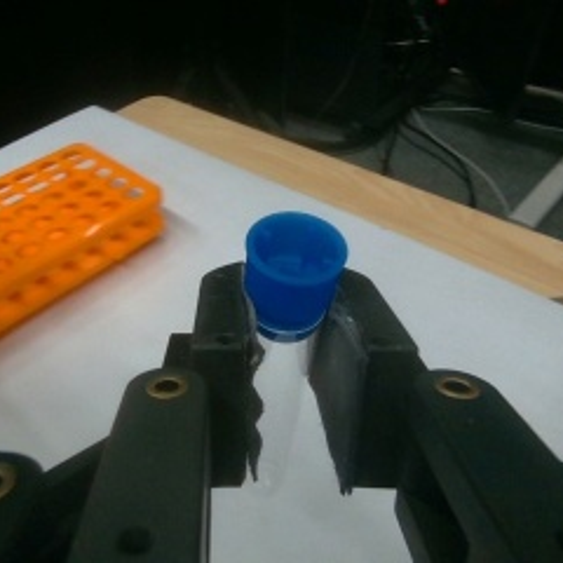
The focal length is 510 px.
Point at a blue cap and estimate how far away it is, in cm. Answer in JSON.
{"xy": [296, 245], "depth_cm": 7.6}
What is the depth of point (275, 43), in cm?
150.7
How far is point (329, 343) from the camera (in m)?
0.08
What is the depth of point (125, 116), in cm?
64.4
